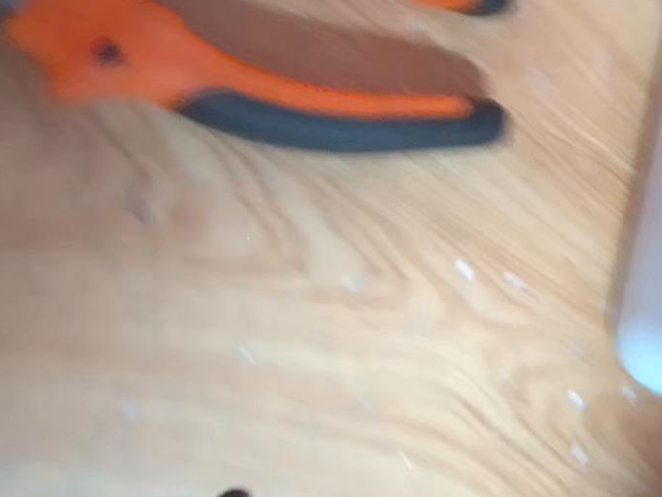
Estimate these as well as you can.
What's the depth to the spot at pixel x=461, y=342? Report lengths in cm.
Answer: 19.3
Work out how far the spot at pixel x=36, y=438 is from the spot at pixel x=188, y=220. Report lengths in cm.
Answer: 4.4
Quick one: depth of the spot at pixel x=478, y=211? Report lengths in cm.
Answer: 19.2
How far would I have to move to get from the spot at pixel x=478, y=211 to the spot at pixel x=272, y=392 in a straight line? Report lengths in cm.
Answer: 6.9
